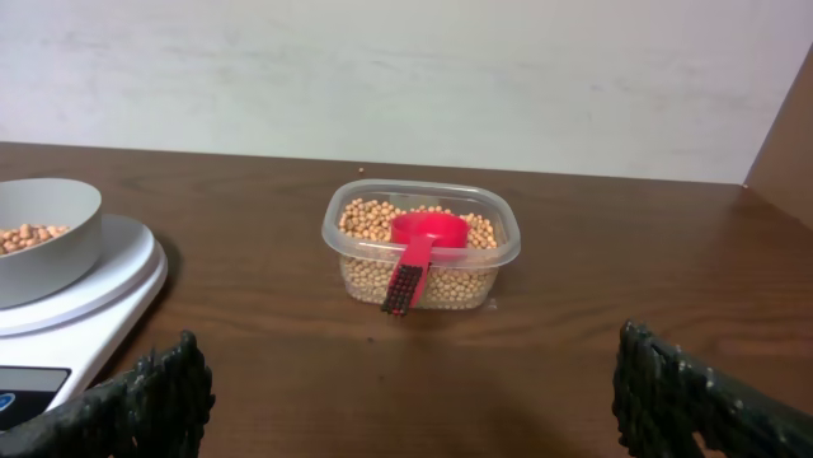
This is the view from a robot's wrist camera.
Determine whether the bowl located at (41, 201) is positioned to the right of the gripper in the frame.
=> No
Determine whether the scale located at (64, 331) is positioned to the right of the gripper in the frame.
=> No
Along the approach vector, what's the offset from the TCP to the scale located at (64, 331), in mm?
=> 151 mm along the approach axis.
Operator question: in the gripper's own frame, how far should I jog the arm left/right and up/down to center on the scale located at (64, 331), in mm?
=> Move 233 mm left and 110 mm down.
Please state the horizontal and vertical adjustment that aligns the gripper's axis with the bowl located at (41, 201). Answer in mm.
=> You'd move 291 mm left and 46 mm down.
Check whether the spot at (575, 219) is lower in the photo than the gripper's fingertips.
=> No.
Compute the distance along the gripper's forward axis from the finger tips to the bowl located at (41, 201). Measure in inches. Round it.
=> Approx. 9 in.
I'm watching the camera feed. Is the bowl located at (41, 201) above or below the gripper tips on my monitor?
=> In the picture, the bowl located at (41, 201) is above the gripper tips.
